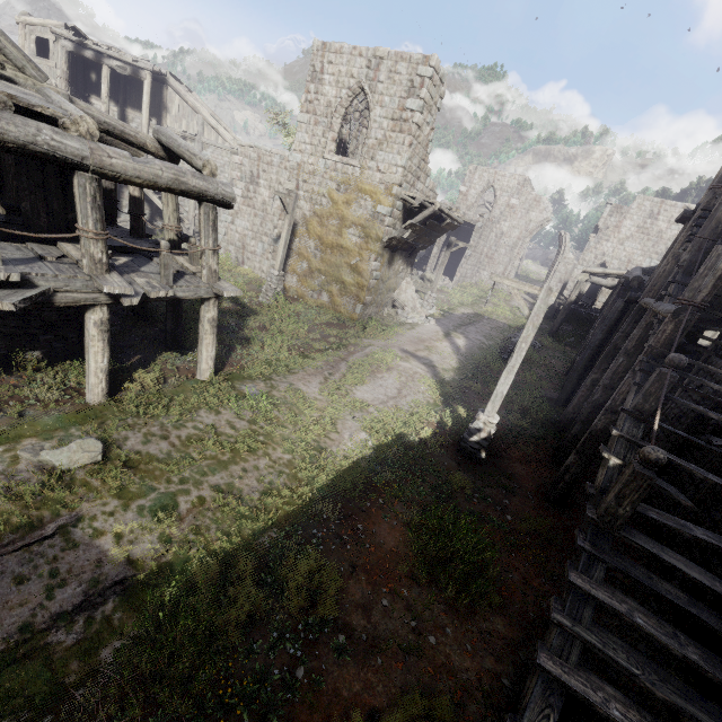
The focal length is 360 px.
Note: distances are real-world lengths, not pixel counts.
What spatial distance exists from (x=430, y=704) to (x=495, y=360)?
626 inches

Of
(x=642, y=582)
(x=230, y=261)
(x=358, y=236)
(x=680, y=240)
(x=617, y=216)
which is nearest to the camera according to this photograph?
(x=642, y=582)

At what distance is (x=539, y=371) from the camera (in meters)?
18.6

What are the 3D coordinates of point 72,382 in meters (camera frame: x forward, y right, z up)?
(8.11, -6.47, -0.49)

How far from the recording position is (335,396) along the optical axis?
10.4m

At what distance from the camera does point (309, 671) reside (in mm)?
4406

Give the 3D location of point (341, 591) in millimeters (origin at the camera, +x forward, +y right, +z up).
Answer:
(5445, -298, -3480)

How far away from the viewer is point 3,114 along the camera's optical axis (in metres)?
5.55

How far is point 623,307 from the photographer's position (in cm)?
1360

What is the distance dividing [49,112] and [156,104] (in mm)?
23639

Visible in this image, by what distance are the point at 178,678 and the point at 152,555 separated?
1556 millimetres

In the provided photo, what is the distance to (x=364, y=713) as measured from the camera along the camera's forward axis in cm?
417

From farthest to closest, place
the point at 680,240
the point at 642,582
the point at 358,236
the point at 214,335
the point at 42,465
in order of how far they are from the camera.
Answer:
the point at 358,236
the point at 680,240
the point at 214,335
the point at 42,465
the point at 642,582

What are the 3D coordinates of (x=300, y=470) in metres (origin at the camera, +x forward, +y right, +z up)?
(7.40, -1.24, -2.25)

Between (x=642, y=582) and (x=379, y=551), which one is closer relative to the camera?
(x=642, y=582)

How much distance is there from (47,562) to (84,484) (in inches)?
54.3

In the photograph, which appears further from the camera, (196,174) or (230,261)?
(230,261)

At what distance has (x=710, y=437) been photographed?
635 centimetres

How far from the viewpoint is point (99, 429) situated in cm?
674

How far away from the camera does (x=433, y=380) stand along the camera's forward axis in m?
13.6

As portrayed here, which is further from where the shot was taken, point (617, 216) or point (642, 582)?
point (617, 216)

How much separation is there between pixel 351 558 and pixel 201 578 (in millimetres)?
2325

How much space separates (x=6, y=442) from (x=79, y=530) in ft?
8.11
